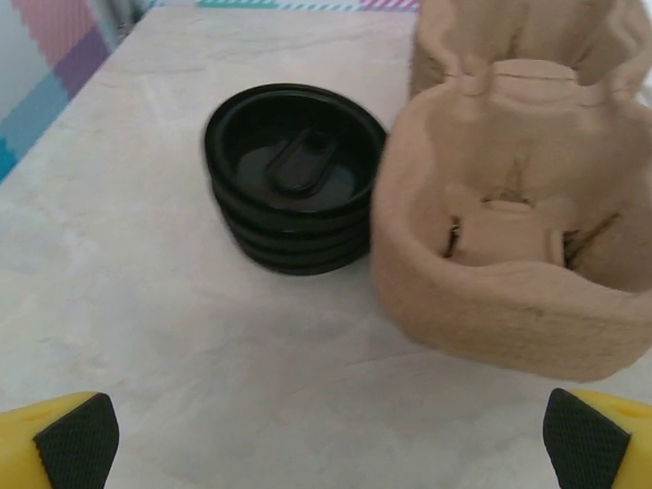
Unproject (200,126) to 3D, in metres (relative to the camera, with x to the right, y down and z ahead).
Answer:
(-0.090, -0.085, 0.314)

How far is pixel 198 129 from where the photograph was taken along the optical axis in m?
0.312

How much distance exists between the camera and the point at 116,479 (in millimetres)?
176

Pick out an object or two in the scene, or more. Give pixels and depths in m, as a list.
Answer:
- brown pulp cup carrier [533, 238]: 0.178 m

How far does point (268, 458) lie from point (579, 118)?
7.24 inches

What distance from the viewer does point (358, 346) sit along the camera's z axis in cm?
20.5

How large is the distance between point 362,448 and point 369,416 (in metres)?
0.014

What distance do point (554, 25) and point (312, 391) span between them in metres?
0.230

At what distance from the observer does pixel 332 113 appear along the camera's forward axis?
0.221m

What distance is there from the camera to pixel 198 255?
0.799ft

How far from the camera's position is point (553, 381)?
19.0 cm

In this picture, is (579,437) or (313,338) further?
(313,338)

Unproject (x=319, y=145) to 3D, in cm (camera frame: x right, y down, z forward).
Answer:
(-0.3, -5.1, 22.4)

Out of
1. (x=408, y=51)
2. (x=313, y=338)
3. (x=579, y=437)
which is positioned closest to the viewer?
(x=579, y=437)

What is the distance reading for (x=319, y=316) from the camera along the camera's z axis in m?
0.216

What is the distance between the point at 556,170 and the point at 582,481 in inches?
4.97

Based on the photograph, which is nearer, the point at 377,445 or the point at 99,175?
the point at 377,445

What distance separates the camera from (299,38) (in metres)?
0.382
